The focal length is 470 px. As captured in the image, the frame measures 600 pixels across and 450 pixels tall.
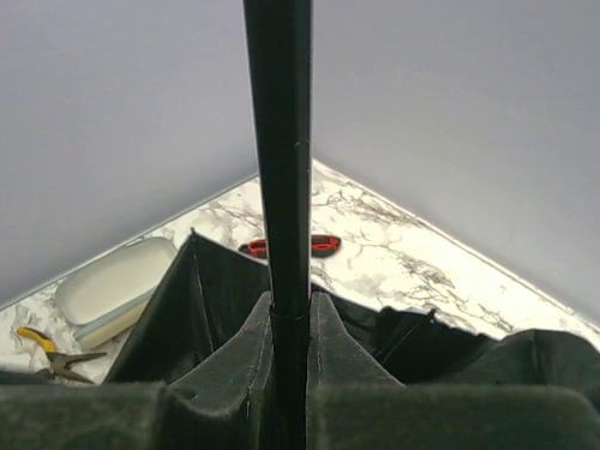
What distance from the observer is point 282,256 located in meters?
0.089

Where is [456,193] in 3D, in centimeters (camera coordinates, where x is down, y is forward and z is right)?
(-4.7, 70.3, 23.6)

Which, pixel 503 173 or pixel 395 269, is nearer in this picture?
pixel 503 173

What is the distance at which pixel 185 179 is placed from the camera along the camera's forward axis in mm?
892

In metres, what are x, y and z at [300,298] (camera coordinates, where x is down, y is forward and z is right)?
(0.016, 0.100, 0.000)

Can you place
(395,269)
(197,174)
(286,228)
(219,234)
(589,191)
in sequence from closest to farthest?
(286,228) < (589,191) < (395,269) < (219,234) < (197,174)

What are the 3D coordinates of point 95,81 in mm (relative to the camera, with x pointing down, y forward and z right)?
(-212, 711, -301)

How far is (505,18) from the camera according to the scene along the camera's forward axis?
1.707ft

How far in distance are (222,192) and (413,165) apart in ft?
1.186

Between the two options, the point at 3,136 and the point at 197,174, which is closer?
the point at 3,136

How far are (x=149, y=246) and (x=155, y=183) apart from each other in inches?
5.97

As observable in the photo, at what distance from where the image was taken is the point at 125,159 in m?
0.799

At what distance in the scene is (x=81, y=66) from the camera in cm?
69.1

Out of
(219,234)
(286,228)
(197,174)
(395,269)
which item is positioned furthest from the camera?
(197,174)

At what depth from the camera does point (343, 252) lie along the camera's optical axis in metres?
0.742

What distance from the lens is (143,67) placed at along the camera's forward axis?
748mm

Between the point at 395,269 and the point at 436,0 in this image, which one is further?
the point at 395,269

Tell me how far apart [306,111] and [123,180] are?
2.624 ft

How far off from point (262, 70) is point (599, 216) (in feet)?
1.929

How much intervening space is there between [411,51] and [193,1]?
353 mm

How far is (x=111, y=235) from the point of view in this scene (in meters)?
0.844

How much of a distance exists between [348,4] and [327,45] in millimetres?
91

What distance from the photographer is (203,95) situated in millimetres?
838
